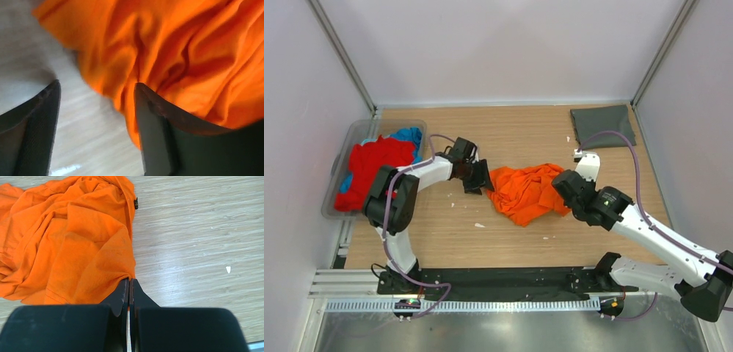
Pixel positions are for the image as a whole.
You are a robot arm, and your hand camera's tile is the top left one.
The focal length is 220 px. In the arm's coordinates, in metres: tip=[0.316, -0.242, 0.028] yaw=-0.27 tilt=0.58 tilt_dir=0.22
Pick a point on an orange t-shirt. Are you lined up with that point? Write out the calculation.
Orange t-shirt: pixel (176, 17)
Where the gripper would land: (96, 82)
Error right in the image ≈ 0.043 m
Error up in the image ≈ 0.046 m
Image right, in the arm's axes = (cos(yaw), sin(yaw)) = (cos(-0.27), sin(-0.27)) = (0.964, -0.267)
Image up, in the arm's axes = (-sin(yaw), cos(yaw)) = (0.267, 0.964)
Move = error right · image right + error up · image up = 0.043 · (0.964, -0.267) + 0.046 · (0.267, 0.964) = (0.054, 0.033) m
Goal = tip + move = (0.316, -0.242) + (0.054, 0.033) = (0.370, -0.209) m
Distance to move = √(0.054² + 0.033²) = 0.063 m
Lined up (within 0.02 m)? 0.063 ≥ 0.02, so no
